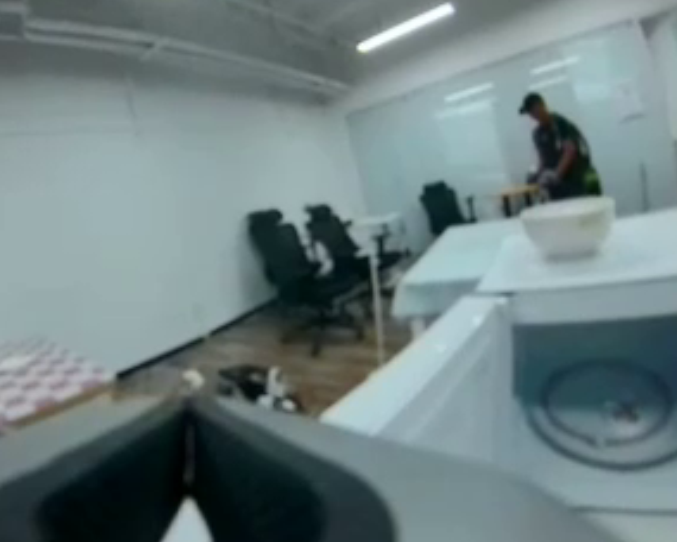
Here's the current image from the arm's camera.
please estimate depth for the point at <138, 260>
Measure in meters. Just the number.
2.72

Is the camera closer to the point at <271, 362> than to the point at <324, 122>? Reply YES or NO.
YES

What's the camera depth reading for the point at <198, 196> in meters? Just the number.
3.31

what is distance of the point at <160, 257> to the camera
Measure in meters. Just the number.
2.91

